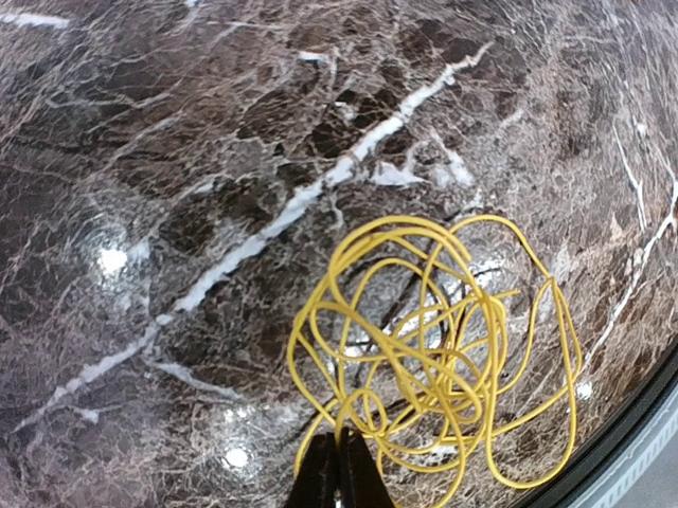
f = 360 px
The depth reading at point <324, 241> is 12.9 centimetres.
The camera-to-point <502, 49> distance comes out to 14.0 centimetres.
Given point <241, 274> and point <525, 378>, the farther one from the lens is point <525, 378>.
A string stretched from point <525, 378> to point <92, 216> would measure 20.1 centimetres.
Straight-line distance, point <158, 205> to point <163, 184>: 0.8 centimetres.
